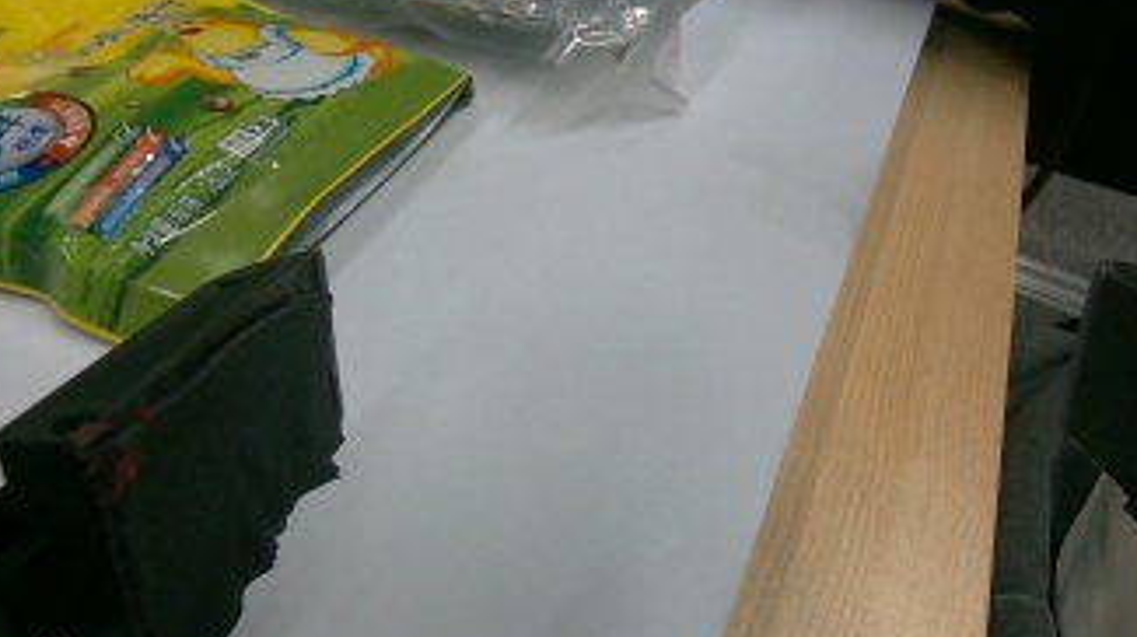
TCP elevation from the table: 6.0 centimetres.
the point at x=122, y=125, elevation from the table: 2.3 centimetres.
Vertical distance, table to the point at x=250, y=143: 2.1 centimetres.
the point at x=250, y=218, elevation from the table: 1.7 centimetres.
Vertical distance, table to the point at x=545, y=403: 0.0 centimetres.
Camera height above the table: 13.7 centimetres.
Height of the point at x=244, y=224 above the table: 1.7 centimetres.
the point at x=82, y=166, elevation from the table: 2.2 centimetres.
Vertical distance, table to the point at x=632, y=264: 0.0 centimetres.
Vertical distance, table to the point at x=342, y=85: 2.1 centimetres.
